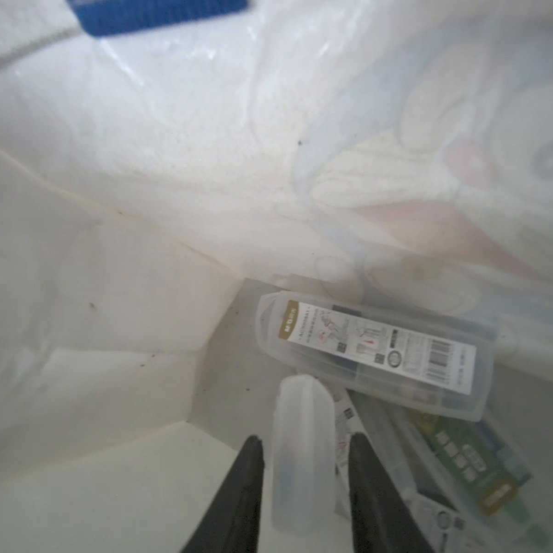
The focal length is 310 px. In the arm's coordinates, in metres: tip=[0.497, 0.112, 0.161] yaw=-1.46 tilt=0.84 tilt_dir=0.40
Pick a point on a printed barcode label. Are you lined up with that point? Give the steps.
Printed barcode label: pixel (434, 360)
Going straight down, the gripper lands at: (358, 421)
Offset right in the picture ≈ 0.044 m
Offset up in the picture ≈ 0.031 m
Picture right, in the arm's axes = (cos(yaw), sin(yaw)) = (cos(-1.46), sin(-1.46)) = (0.111, -0.994)
Picture up, in the arm's axes = (-sin(yaw), cos(yaw)) = (0.994, 0.111)
Move = offset right × picture right + offset up × picture up = 0.044 × (0.111, -0.994) + 0.031 × (0.994, 0.111) = (0.036, -0.040) m
New position = tip + move = (0.497, 0.112) + (0.036, -0.040) = (0.533, 0.072) m
Length of the move = √(0.036² + (-0.040)²) = 0.054 m
Lined up (within 0.02 m)? 0.054 ≥ 0.02, so no
